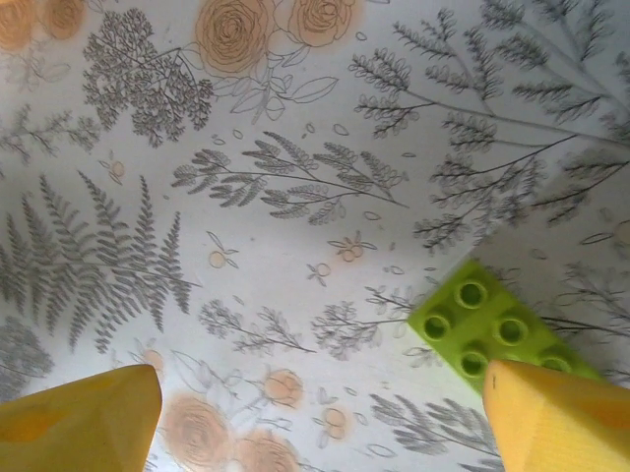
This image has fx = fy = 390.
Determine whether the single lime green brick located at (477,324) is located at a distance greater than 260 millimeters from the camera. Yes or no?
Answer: no
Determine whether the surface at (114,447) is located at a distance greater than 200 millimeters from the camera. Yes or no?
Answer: no
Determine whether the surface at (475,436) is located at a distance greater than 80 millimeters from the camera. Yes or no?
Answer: yes
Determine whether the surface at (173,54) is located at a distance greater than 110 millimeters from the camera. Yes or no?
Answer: yes
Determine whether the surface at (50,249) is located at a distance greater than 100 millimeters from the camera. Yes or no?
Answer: yes
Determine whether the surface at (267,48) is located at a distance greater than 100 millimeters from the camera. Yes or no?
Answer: yes
